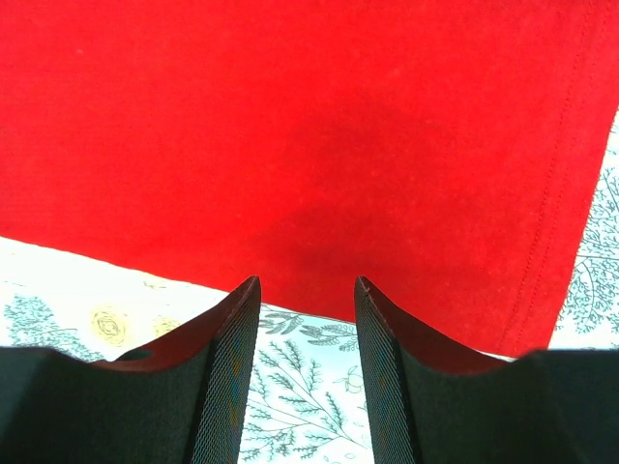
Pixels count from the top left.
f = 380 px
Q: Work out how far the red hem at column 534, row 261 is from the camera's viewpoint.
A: 17.6 centimetres
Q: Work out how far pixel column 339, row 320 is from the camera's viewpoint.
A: 20.9 centimetres
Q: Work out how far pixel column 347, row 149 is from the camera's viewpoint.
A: 18.0 centimetres
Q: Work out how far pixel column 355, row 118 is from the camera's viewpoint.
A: 17.5 centimetres
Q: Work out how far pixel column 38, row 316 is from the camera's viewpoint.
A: 26.0 centimetres
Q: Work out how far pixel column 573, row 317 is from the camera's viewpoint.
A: 18.0 centimetres
